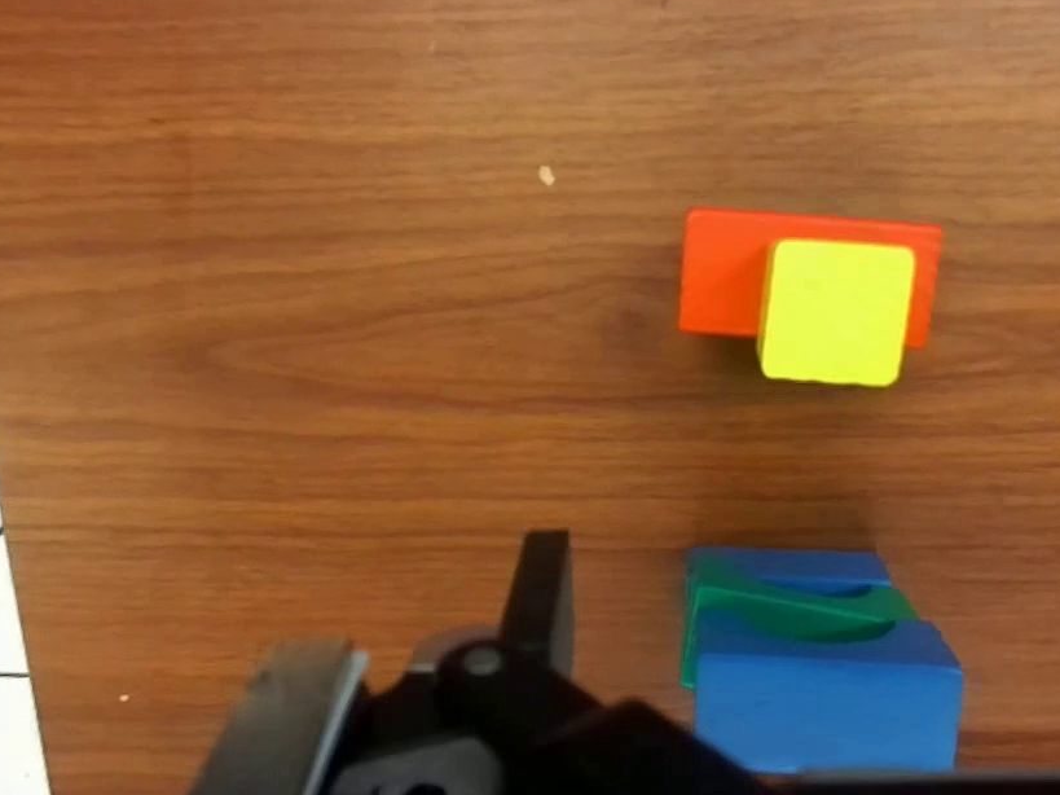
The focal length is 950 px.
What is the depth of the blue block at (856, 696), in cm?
20.9
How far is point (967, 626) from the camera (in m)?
0.302
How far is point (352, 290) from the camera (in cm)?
29.0
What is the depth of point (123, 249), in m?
0.291
